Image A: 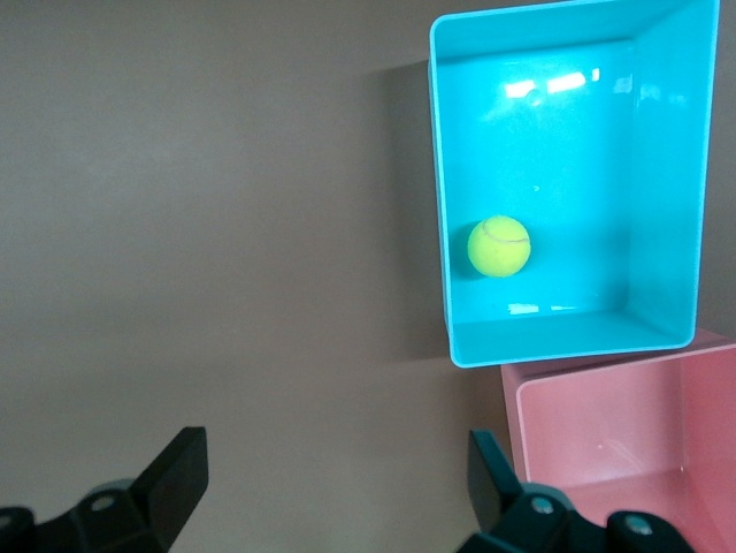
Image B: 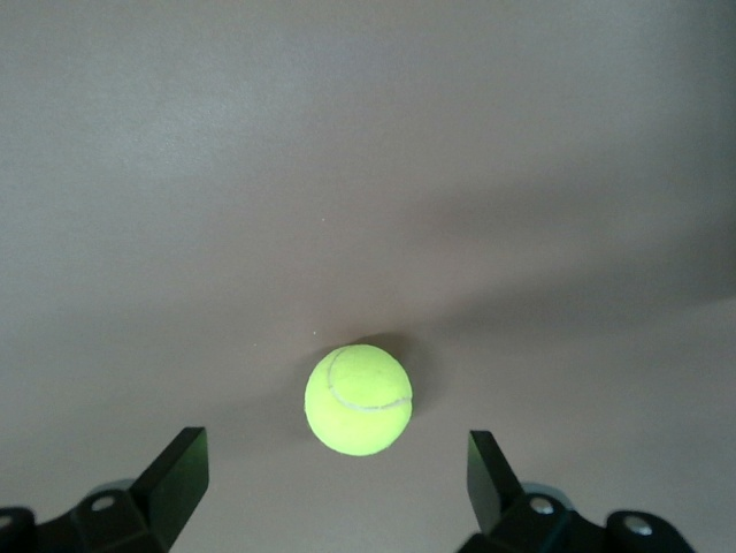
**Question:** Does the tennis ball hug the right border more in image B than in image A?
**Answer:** no

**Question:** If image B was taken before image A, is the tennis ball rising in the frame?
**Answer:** yes

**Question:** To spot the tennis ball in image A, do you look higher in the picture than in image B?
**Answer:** yes

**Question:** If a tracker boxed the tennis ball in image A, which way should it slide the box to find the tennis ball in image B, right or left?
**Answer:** left

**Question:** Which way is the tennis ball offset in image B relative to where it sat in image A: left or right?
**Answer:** left

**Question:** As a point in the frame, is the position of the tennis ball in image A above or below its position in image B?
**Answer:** above

